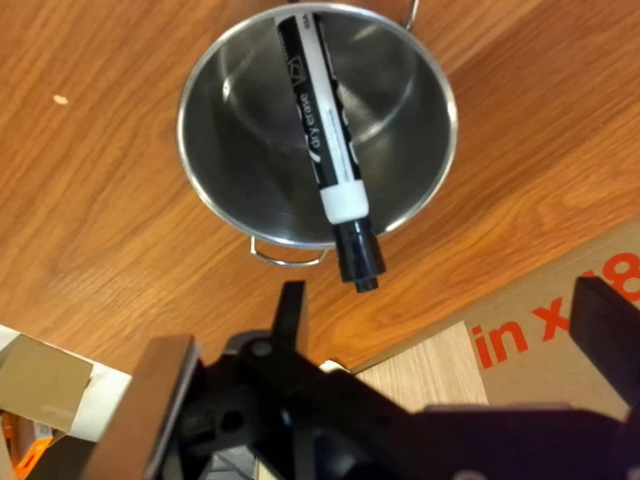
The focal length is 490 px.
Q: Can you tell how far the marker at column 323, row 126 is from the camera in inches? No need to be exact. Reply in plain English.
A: About 7 inches.
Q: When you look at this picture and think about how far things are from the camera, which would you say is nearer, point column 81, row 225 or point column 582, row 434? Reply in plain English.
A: Point column 582, row 434 sits closer.
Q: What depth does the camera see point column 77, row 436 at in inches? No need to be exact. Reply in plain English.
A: Looks like 82 inches.
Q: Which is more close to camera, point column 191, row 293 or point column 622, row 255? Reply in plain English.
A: Point column 622, row 255 is closer.
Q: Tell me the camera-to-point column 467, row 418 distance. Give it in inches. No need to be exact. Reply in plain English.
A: Maybe 4 inches.
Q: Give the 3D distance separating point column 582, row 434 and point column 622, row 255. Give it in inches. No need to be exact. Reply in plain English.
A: I get 9 inches.
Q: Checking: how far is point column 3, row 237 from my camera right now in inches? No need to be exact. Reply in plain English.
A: It's 12 inches away.
